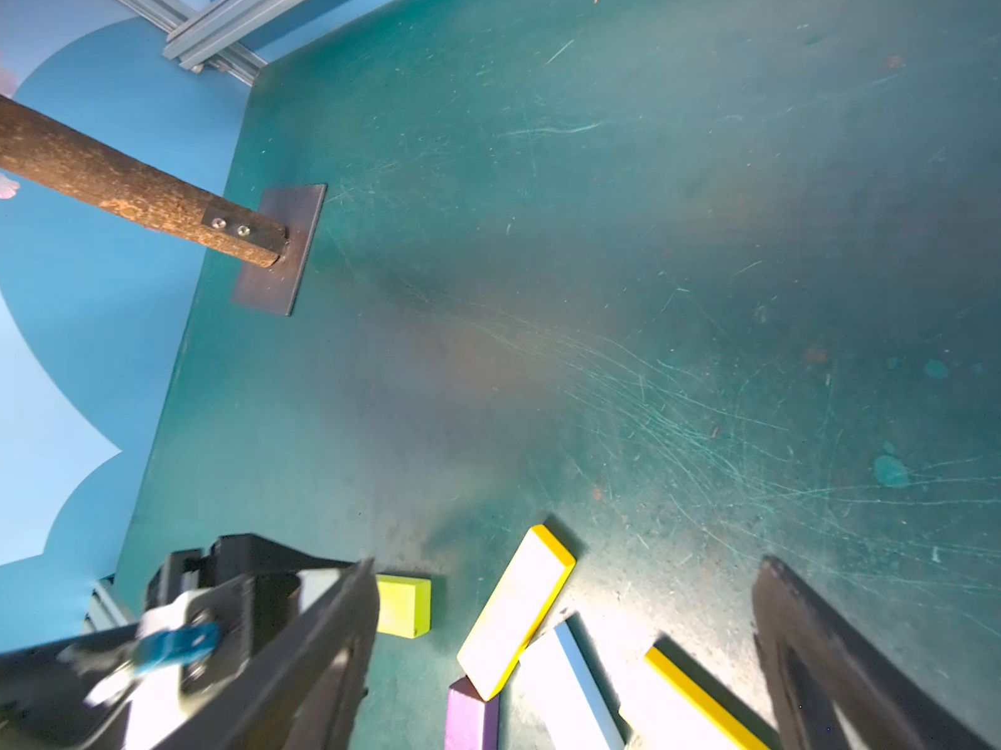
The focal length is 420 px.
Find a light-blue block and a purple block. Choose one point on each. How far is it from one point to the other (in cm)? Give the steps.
Light-blue block: pixel (562, 688), depth ≈ 22.8 cm
Purple block: pixel (470, 714), depth ≈ 24.8 cm
Difference across the image ≈ 6.1 cm
Depth difference = 24.8 − 22.8 = 2.0 cm
Total distance = √(difference across the image² + depth difference²) = √(6.1² + 2.0²) = 6.4 cm
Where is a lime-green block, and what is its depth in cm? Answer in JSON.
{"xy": [403, 591], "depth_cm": 28.8}
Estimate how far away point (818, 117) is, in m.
0.228
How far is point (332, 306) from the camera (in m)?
0.421
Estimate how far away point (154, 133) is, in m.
0.575
